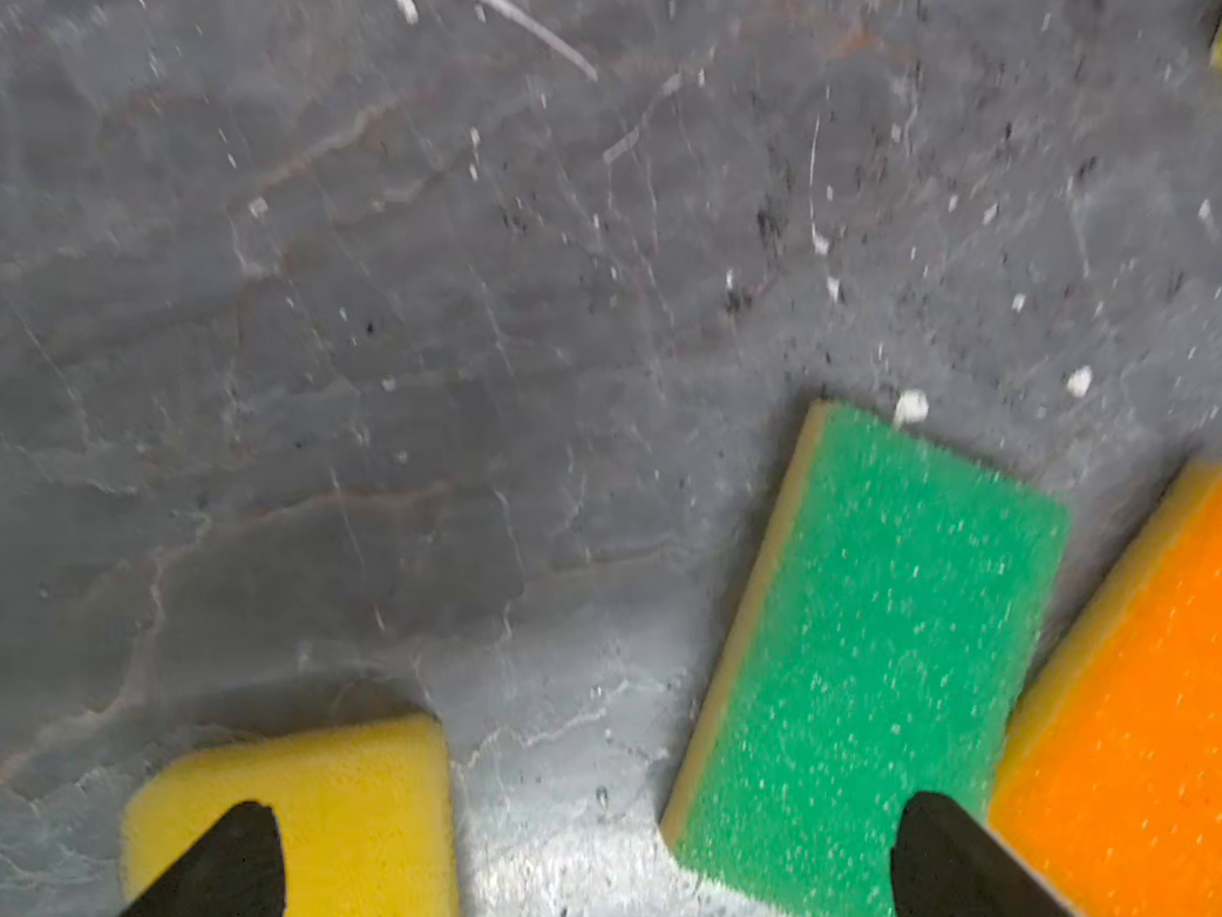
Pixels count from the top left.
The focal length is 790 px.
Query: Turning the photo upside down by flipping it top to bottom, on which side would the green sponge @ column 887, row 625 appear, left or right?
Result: right
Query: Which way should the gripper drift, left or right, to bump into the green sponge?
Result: right
